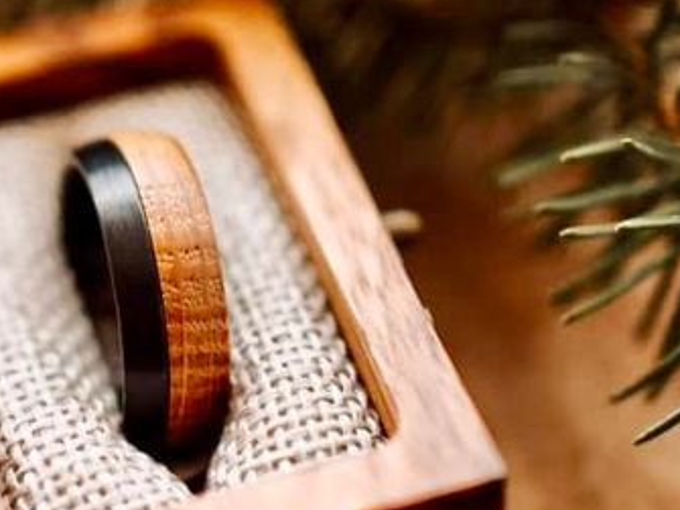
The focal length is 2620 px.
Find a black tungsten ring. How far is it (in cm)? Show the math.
Pixel: (151, 283)
Endpoints: (118, 133), (191, 454)
Span in pixels = sqrt((191 - 118)**2 + (454 - 133)**2) = 329 px
Physical span ~ 2.3 cm
Distance = focal length * physical span / span in pixels = 2620 * 2.3 / 329 = 18.3 cm
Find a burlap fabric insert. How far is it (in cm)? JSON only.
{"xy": [63, 346], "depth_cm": 19.2}
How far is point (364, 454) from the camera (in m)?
0.173
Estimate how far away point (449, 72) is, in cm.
21.6
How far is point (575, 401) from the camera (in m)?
0.205
